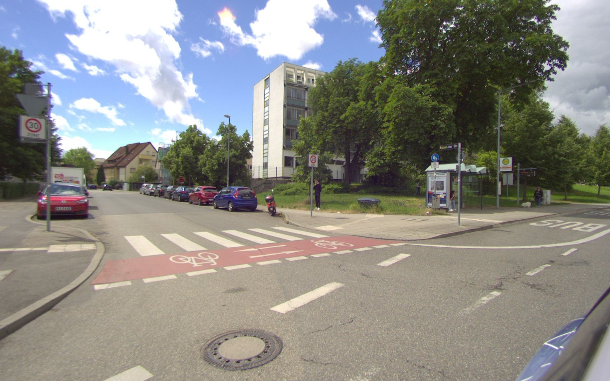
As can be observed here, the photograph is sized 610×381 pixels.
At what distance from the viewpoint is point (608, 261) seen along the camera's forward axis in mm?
7014

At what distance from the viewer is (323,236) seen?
31.9 ft

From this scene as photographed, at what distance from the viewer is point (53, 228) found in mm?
9571

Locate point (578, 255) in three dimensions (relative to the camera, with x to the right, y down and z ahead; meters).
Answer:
(6.66, 1.59, 7.58)

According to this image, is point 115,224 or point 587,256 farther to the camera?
point 115,224

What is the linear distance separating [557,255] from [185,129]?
153 feet

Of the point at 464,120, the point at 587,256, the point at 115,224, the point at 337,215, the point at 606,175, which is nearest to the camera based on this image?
the point at 587,256

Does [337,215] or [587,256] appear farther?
[337,215]

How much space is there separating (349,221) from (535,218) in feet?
32.5

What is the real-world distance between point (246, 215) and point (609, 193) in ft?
171

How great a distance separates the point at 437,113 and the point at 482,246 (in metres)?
16.2

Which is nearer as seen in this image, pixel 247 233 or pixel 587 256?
pixel 587 256

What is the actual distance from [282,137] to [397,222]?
1397 inches

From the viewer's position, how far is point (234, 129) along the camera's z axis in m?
42.4

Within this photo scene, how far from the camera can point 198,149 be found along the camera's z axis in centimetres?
4624

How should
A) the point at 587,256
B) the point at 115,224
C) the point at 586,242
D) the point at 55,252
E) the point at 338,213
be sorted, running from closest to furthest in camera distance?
the point at 55,252 → the point at 587,256 → the point at 586,242 → the point at 115,224 → the point at 338,213

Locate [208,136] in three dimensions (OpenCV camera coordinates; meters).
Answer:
(-13.82, -7.35, 47.35)

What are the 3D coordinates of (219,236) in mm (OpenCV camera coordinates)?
(-2511, 1463, 9729)

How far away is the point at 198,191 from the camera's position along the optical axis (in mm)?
24623

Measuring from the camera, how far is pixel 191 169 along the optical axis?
4565 centimetres

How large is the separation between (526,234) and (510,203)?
16055 millimetres

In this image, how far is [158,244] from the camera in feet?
26.6

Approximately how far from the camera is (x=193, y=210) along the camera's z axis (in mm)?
18963
